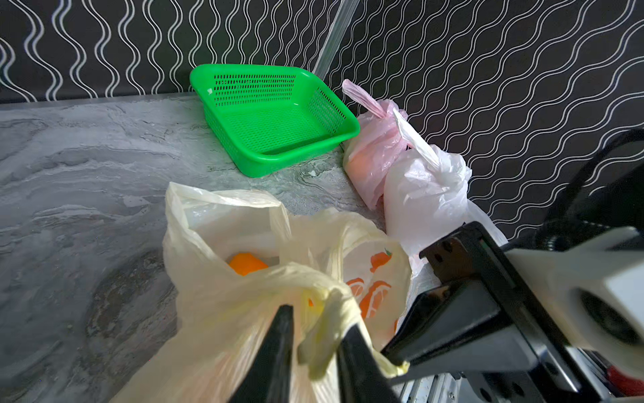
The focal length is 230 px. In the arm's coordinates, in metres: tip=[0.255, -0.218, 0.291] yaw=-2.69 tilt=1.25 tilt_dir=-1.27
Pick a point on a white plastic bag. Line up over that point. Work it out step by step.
White plastic bag: at (428, 206)
Going straight down, the gripper lands at: (317, 318)
Gap right in the image ≈ 0.295 m
Gap up in the image ≈ 0.251 m
Image right, in the arm's axes = (cos(yaw), sin(yaw)) = (cos(-2.69), sin(-2.69)) = (-0.900, -0.436)
Image up, in the arm's axes = (-sin(yaw), cos(yaw)) = (0.436, -0.900)
Move = gap right × image right + gap up × image up = 0.295 × (-0.900, -0.436) + 0.251 × (0.436, -0.900) = (-0.156, -0.355) m
Target = tip + move = (0.255, -0.218) + (-0.156, -0.355) = (0.099, -0.573) m
Length of the move = √((-0.156)² + (-0.355)²) = 0.388 m
Already lined up (within 0.02 m)? 0.388 ≥ 0.02, so no
